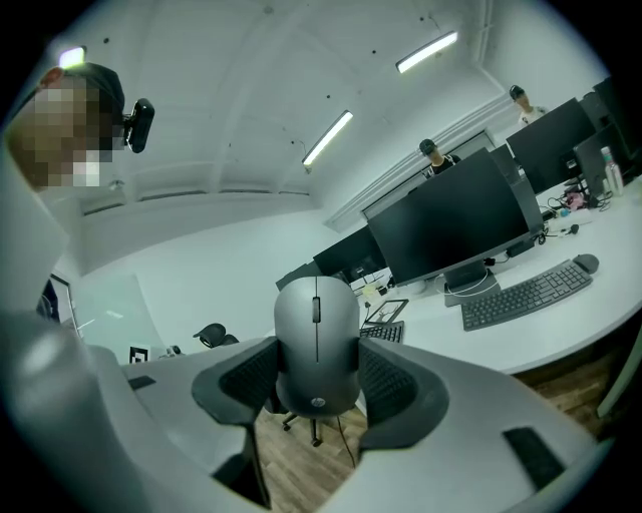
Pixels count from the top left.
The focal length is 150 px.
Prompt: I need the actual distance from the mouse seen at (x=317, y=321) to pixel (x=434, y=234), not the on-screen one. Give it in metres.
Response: About 0.573 meters.

